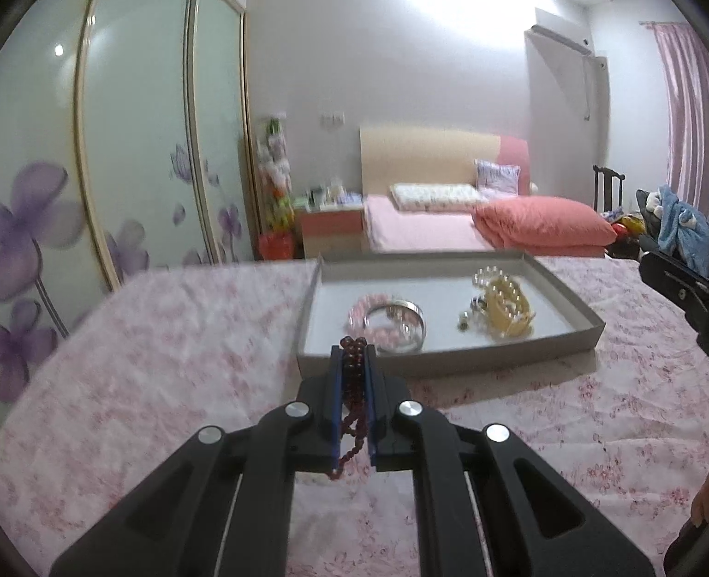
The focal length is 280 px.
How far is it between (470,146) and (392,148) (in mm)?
641

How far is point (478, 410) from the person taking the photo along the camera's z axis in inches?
7.83

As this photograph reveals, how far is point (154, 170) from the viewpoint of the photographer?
2.995ft

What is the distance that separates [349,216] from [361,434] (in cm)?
189.3

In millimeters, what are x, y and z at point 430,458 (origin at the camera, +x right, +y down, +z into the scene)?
(19, 42, 59)

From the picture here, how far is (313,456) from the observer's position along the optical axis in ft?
0.218

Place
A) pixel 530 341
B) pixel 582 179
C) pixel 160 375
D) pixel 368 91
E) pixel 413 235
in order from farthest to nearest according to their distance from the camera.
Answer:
pixel 582 179 > pixel 368 91 > pixel 413 235 > pixel 160 375 > pixel 530 341

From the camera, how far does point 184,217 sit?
3.943ft

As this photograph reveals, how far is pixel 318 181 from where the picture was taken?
2121 mm

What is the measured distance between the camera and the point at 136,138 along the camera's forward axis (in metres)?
0.751

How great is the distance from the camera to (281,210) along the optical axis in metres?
2.001

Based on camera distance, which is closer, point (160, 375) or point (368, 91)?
point (160, 375)

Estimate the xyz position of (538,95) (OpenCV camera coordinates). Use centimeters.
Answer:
(167.0, -173.6, 170.3)

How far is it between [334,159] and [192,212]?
3.932 feet

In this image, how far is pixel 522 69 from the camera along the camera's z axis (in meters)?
1.600

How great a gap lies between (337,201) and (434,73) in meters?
1.343

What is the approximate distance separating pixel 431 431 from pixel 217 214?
173.7 cm

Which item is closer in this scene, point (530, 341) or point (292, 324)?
point (530, 341)

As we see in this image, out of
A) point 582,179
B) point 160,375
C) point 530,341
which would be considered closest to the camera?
point 530,341

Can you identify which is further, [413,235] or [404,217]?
[404,217]

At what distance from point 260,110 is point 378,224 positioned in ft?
4.491

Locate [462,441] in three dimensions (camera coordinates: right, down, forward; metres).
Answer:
(0.031, 0.044, 0.069)

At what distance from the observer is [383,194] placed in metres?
2.110
